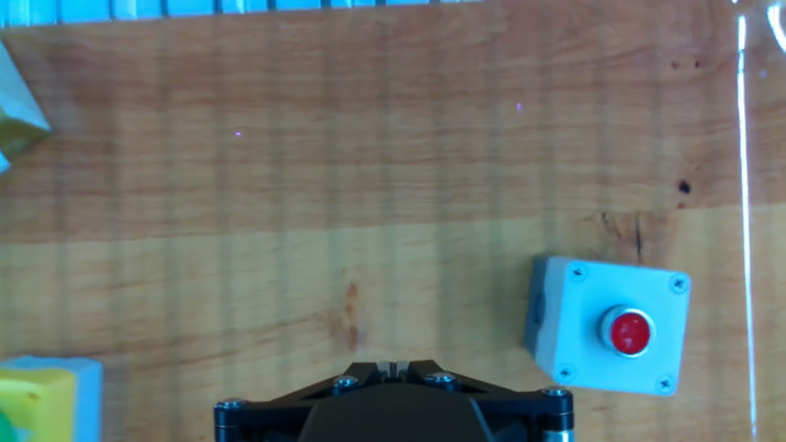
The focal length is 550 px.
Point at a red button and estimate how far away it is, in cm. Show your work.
Position in the image: (631, 333)
Opposite edges: (615, 318), (645, 348)
Size in pixels = √((645 − 615)² + (348 − 318)²) = 42 px
True size ≈ 2.3 cm
Distance from the camera = focal length × true size ÷ size in pixels = 550 × 2.3 ÷ 42 = 30.1 cm
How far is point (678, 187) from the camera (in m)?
0.412
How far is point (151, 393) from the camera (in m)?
0.412
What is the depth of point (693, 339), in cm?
41.3
